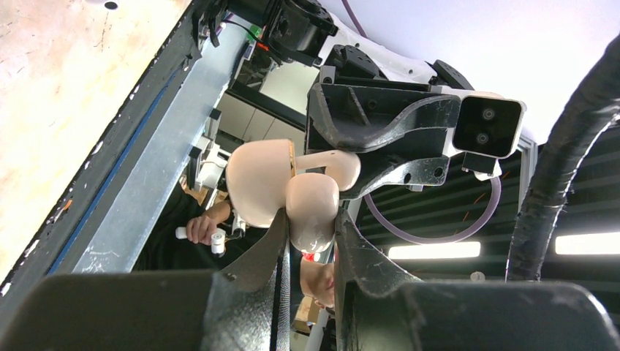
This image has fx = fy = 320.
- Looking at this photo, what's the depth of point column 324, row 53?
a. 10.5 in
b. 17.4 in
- b.
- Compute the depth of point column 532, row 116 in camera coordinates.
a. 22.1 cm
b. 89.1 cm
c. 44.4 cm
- b.
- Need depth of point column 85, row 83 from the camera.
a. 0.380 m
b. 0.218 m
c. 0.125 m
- b.
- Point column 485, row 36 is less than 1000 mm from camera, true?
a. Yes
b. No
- a.
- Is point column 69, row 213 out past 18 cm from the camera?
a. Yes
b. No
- a.
